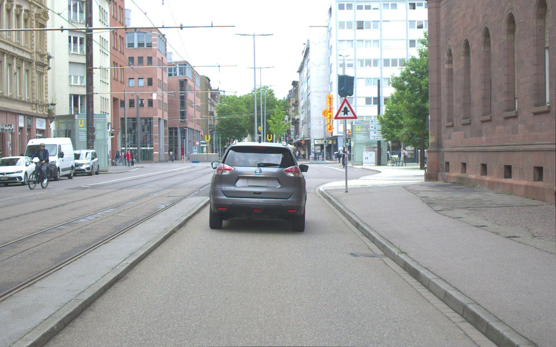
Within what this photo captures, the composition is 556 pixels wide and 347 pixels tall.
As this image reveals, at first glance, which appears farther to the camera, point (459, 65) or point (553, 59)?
point (459, 65)

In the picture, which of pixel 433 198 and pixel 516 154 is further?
pixel 516 154

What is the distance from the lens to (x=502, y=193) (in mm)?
25931

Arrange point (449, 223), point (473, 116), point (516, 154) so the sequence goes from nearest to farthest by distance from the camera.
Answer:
point (449, 223), point (516, 154), point (473, 116)

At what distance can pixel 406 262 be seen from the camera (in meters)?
13.7

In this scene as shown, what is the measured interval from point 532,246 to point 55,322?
25.2 feet

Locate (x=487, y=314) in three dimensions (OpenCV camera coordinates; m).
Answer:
(1.84, 1.25, 8.64)

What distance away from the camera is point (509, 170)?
93.4 feet

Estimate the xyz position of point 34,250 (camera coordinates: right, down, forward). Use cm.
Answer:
(-322, 107, 1324)

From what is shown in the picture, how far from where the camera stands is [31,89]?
67.0 m

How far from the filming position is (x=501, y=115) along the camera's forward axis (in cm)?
2994

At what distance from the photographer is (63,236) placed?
49.7 feet

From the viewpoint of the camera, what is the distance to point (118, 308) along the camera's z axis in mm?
8894

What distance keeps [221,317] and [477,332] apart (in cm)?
218

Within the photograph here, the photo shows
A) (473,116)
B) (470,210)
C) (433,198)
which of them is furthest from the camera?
(473,116)

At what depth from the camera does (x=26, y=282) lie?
10264 millimetres

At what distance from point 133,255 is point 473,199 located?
1342 centimetres

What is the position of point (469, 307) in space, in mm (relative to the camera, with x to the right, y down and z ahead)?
(1824, 1290, 9348)

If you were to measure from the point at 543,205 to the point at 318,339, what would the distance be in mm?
14791

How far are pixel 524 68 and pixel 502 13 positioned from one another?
243 centimetres

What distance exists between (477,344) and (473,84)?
27.7 meters

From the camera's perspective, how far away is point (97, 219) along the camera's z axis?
18660 mm

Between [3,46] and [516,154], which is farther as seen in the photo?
[3,46]
